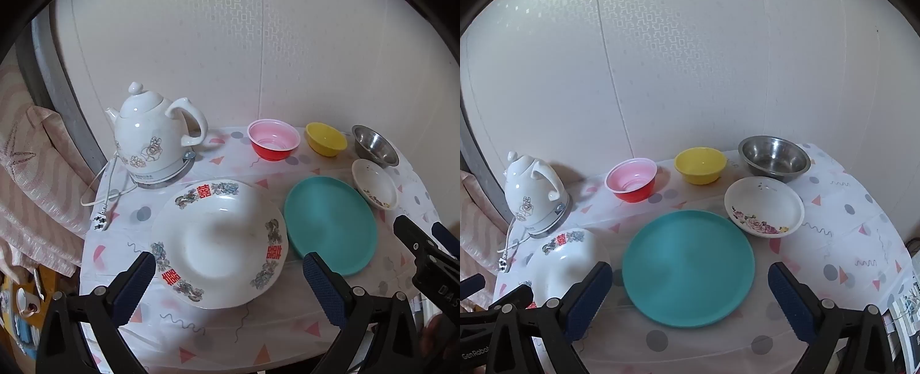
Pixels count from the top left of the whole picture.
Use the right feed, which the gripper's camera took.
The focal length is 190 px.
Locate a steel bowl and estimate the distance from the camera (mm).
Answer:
[774,159], 462 mm

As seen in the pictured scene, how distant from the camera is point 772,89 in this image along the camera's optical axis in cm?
45.1

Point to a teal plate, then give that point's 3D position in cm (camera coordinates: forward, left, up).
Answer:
(688, 269), at (26.7, 0.3, -12.3)

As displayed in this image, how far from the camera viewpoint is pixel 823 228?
11.79 inches

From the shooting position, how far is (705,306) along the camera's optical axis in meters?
0.218

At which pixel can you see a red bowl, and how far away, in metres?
(632, 182), 0.437 metres

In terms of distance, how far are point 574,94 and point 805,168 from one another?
543 millimetres

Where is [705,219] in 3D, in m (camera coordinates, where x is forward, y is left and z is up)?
(0.332, -0.027, -0.057)

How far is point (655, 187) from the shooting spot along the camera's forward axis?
0.421m

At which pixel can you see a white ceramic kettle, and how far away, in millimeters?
[534,195], 289 millimeters

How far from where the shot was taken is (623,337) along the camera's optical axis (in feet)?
0.625

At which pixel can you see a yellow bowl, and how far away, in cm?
(700,165), 46.2 cm

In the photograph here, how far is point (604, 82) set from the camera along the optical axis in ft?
1.135

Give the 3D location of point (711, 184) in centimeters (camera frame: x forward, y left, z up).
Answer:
(41.6, -4.6, 0.6)

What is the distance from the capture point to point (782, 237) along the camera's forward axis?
0.979 feet

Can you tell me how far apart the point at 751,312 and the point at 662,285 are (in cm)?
13.3

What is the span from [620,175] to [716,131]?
10.85 inches

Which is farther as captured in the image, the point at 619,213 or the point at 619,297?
the point at 619,213

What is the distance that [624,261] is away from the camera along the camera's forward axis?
10.72 inches

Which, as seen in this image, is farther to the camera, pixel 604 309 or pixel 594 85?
pixel 594 85

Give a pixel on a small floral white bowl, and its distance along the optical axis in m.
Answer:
(765, 207), 0.351 m

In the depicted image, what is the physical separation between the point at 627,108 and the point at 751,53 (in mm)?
338
